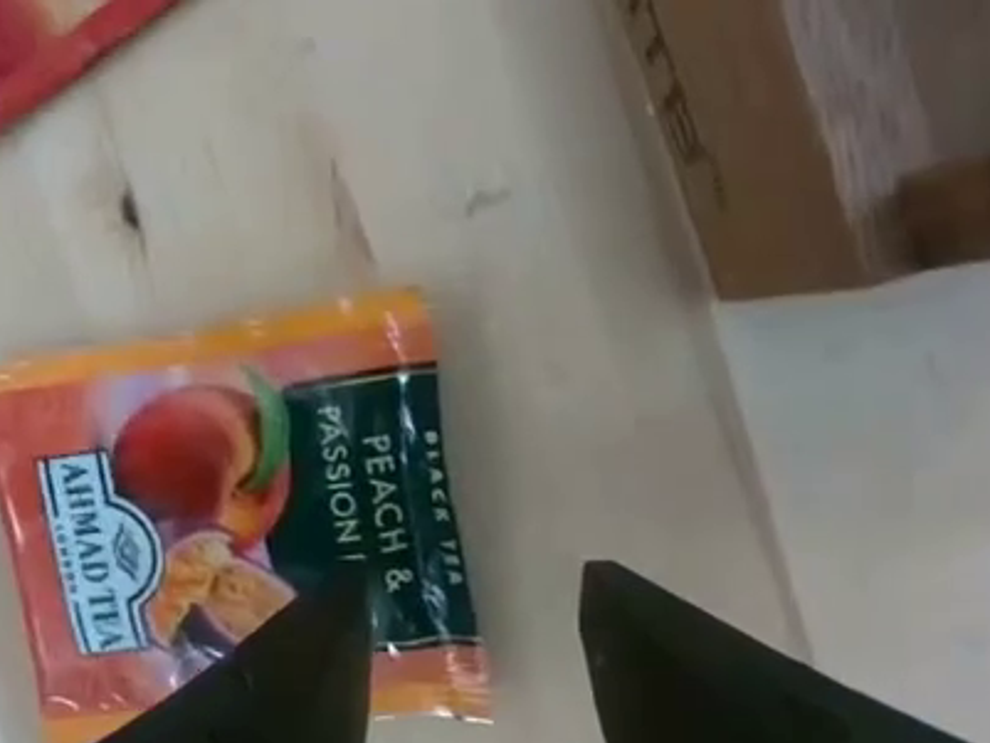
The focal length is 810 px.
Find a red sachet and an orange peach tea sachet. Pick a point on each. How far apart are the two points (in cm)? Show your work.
Red sachet: at (6, 50), depth: about 12.1 cm
Orange peach tea sachet: at (218, 460), depth: about 12.4 cm
Gap in the image plane: about 7.0 cm
Depth gap = 12.4 - 12.1 = 0.3 cm
Straight-line distance = sqrt(gap in the image plane^2 + depth gap^2) = sqrt(7.0^2 + 0.3^2) = 7.0 cm
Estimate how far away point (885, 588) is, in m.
0.117
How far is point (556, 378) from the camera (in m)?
0.119
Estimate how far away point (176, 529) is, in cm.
12.7
